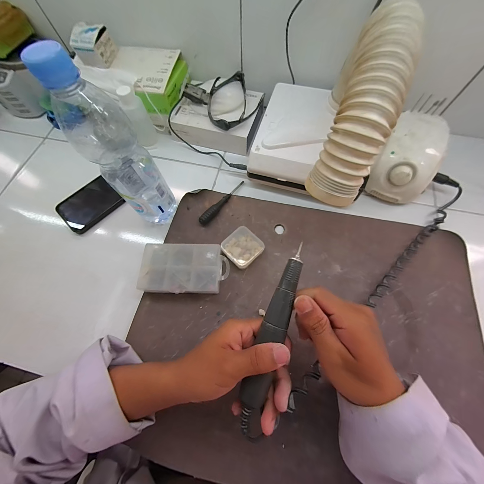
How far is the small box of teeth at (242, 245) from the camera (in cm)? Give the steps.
Opposite edges: (228, 259), (254, 234)
Physical size ≈ 5.9 cm
Apparent size = √((254 − 228)² + (259 − 234)²) = 36 px
Focal length ≈ 210 px
Depth = focal length × physical size ÷ apparent size = 210 × 5.9 ÷ 36 = 34.4 cm
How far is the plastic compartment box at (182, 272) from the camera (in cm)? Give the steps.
Opposite edges: (140, 268), (229, 269)
Physical size ≈ 13.8 cm
Apparent size = √((229 − 140)² + (269 − 268)²) = 89 px
Depth = focal length × physical size ÷ apparent size = 210 × 13.8 ÷ 89 = 32.6 cm
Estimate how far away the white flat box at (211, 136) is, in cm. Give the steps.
Opposite edges: (170, 118), (261, 118)
Physical size ≈ 18.8 cm
Apparent size = 261 − 170 = 91 px
Depth = focal length × physical size ÷ apparent size = 210 × 18.8 ÷ 91 = 43.4 cm
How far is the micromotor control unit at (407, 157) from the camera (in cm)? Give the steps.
Opposite edges: (435, 115), (388, 202)
Physical size ≈ 17.2 cm
Apparent size = √((435 − 388)² + (202 − 115)²) = 99 px
Depth = focal length × physical size ÷ apparent size = 210 × 17.2 ÷ 99 = 36.5 cm
